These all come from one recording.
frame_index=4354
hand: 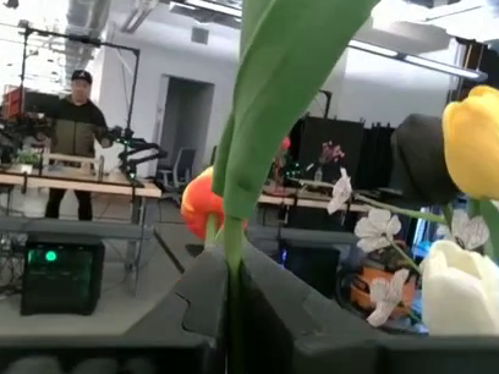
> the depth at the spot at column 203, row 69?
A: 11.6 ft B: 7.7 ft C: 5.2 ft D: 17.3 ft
D: 17.3 ft
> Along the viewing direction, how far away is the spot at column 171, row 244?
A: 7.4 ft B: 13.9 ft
B: 13.9 ft
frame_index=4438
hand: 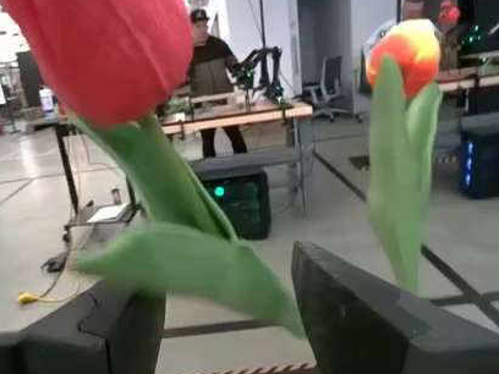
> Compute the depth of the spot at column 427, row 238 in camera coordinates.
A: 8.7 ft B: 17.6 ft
A: 8.7 ft
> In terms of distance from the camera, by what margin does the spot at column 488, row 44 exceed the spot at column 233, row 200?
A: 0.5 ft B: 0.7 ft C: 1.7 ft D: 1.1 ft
C: 1.7 ft
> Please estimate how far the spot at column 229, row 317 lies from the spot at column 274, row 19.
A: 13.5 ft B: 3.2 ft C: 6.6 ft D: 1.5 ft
A: 13.5 ft
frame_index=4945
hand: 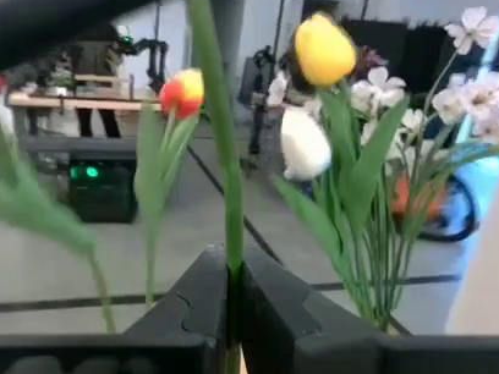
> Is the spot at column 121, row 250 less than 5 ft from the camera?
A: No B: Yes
A: No
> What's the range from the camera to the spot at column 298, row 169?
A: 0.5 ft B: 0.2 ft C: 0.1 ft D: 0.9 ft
D: 0.9 ft
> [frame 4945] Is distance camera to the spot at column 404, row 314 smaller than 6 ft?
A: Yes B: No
B: No
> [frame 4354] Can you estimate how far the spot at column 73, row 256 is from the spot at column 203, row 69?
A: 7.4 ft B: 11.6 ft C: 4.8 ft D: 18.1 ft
B: 11.6 ft
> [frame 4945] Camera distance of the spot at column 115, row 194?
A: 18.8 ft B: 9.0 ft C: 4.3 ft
B: 9.0 ft
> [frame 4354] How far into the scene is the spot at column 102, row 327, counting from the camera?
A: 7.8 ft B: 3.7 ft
A: 7.8 ft
